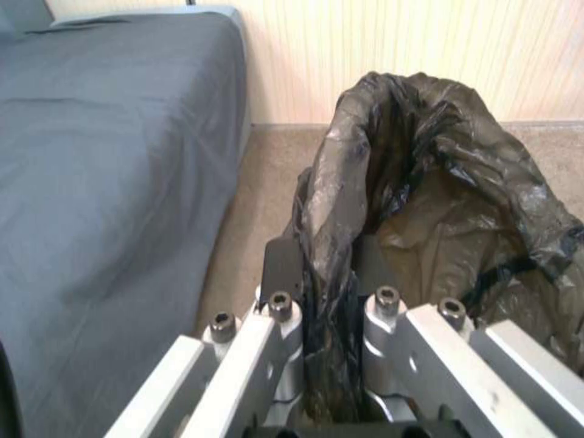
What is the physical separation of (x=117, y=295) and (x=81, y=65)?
43.6cm

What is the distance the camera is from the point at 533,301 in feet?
0.530

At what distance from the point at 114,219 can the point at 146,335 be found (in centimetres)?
11.9

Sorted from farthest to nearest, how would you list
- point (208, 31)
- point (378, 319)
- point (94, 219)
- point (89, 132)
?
point (208, 31)
point (89, 132)
point (94, 219)
point (378, 319)

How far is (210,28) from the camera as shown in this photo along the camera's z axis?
0.643 metres

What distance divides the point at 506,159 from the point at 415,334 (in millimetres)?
136

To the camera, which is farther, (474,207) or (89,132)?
(89,132)

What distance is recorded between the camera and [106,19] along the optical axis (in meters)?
0.749

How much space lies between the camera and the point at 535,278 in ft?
0.531

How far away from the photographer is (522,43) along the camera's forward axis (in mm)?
664

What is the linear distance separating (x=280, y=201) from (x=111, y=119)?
40.0cm

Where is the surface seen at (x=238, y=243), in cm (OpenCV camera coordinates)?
(-12.3, 3.6, 69.9)

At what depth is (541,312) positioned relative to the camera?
15.9cm

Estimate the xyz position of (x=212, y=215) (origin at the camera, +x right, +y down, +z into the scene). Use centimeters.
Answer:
(-14.6, -1.1, 55.9)

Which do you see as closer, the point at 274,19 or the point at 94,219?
the point at 94,219

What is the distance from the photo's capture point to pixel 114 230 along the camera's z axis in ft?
1.175

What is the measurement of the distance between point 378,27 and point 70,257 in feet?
2.305

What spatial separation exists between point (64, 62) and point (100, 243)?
1.465ft

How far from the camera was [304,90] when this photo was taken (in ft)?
2.798

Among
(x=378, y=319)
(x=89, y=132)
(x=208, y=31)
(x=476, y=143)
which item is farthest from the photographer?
(x=208, y=31)

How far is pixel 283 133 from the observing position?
36.10 inches

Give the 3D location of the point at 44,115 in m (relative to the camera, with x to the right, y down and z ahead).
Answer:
(-0.403, -0.132, 0.483)

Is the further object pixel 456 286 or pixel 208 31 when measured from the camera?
pixel 208 31
